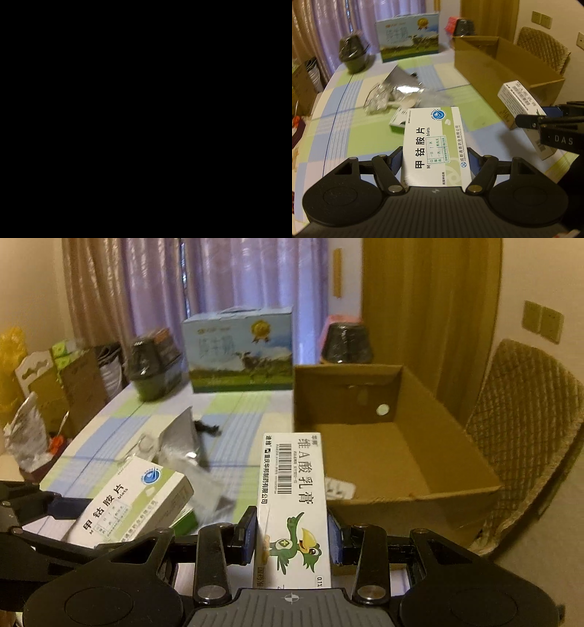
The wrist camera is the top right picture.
Q: How far would I have to move to get from the wide white-and-green medicine box located at 436,144 to the spot at pixel 545,98 in a straight line? In cm, please.
A: 30.8 cm
Q: How far back from the lens is the silver foil pouch located at 401,80? In cm, please.
A: 36.9 cm
Q: Estimate the true distance between the spot at pixel 523,17 and the table located at 337,132. In cm, please.
A: 124.9 cm
Q: how much behind the wide white-and-green medicine box located at 436,144 is the table located at 337,132
In cm, please.
A: 16.2 cm
Q: Estimate how far from the lens the spot at pixel 545,98 is. In cm, please.
A: 25.8 cm
Q: farther from camera: the narrow box located at 522,104 or the spot at pixel 475,37?
A: The spot at pixel 475,37
